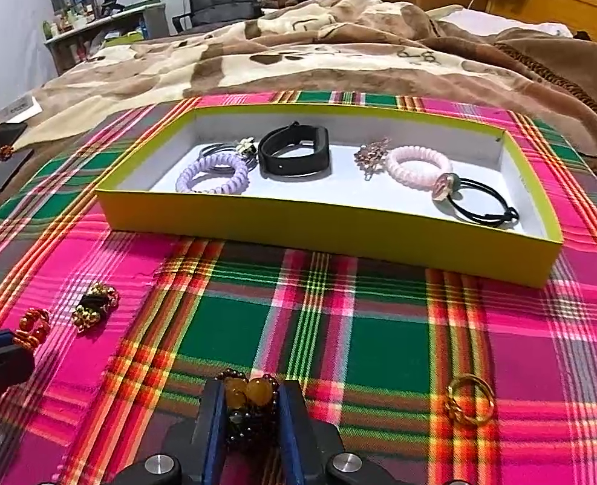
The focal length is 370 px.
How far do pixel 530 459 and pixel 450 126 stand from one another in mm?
250

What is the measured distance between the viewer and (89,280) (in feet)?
0.654

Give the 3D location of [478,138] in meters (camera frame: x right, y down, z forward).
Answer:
(0.151, -0.091, 0.277)

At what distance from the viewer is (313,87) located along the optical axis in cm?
64.1

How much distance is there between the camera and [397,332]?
0.163 metres

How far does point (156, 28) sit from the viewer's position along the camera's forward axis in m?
2.065

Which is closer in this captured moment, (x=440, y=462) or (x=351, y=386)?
(x=440, y=462)

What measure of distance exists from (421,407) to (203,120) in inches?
11.85

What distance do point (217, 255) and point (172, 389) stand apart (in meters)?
0.086

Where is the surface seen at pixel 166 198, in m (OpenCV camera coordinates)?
(-0.075, -0.027, 0.205)

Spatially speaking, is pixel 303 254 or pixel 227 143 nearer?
pixel 303 254

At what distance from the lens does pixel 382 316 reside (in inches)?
6.71

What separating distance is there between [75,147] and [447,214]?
404 millimetres

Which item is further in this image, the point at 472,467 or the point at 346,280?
the point at 346,280

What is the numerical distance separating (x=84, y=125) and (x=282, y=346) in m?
0.688

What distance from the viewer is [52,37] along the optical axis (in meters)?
1.812

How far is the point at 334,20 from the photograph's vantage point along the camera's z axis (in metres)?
1.176

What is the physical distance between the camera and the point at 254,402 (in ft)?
0.363

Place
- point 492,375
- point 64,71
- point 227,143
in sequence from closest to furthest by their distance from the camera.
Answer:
point 492,375
point 227,143
point 64,71

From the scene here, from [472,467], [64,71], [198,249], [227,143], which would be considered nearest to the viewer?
[472,467]

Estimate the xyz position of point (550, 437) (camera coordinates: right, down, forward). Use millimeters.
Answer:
(111, 75, 115)

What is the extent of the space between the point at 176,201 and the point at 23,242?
0.506 ft

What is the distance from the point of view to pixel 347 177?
0.865 feet
